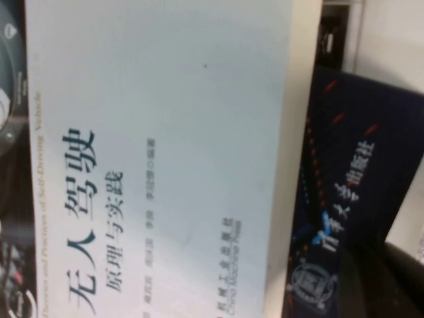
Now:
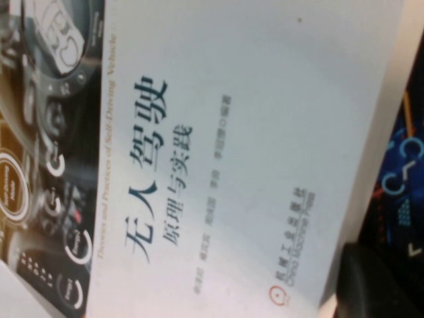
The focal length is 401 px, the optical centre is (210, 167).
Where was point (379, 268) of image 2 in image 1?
on the gripper
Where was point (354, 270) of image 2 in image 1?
on the gripper
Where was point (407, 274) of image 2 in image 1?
on the gripper
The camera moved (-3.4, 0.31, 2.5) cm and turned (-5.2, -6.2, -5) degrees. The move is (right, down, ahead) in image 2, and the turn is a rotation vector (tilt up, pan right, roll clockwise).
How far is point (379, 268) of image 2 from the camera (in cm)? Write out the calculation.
Match in image 1: it moves with the camera, so can't triangulate
Depth by eye: about 9.9 cm
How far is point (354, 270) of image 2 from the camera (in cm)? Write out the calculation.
Match in image 1: it moves with the camera, so can't triangulate
Depth by eye: about 10.2 cm
